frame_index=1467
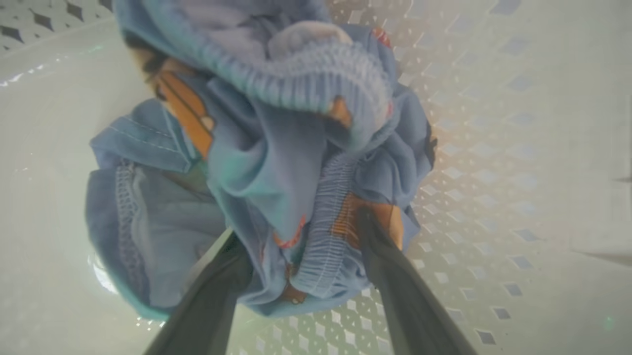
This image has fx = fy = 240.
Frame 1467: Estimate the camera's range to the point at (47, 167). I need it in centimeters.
11.2 centimetres.

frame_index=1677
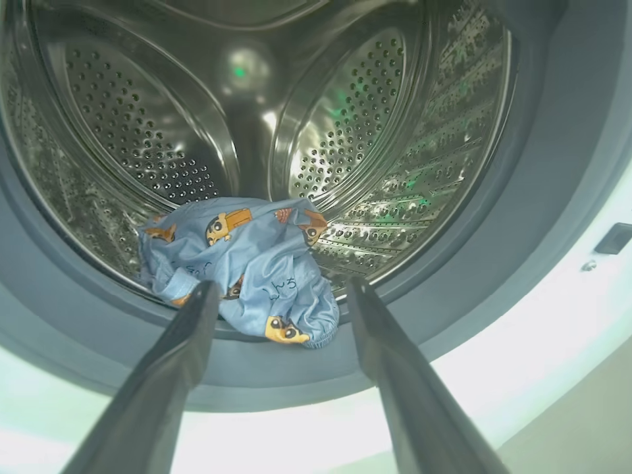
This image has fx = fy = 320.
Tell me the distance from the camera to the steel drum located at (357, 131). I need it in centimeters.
44.1 centimetres.

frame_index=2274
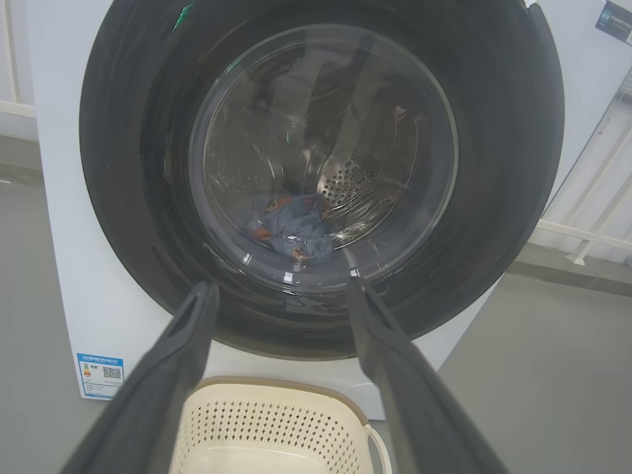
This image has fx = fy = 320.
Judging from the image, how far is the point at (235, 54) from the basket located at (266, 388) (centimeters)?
42.8 centimetres.

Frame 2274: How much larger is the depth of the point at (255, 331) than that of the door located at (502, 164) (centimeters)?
5.7 centimetres.

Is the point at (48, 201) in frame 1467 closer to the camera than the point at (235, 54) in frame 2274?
Yes.

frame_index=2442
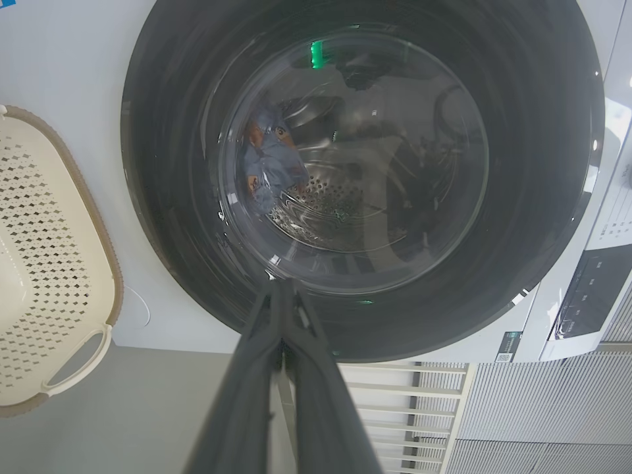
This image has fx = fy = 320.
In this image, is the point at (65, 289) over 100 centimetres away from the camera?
No.

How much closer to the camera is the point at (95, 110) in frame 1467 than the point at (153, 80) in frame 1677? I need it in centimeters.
22.1 centimetres.

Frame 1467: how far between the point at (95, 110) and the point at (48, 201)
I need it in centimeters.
5.3 centimetres.

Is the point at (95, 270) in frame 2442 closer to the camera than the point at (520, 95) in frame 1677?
No.

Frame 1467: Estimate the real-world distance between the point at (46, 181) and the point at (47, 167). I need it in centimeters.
0.7 centimetres.

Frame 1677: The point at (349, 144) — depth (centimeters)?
45.2 centimetres.

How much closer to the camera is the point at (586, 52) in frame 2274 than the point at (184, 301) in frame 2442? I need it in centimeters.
15.4 centimetres.

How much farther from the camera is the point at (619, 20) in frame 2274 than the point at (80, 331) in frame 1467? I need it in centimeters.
17.6 centimetres.

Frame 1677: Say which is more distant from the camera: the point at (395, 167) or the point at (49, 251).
The point at (395, 167).

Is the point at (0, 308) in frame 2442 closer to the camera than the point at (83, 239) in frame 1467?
No.

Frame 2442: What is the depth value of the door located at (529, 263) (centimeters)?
33.3 centimetres.

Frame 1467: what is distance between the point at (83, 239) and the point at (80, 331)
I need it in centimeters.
5.5 centimetres.

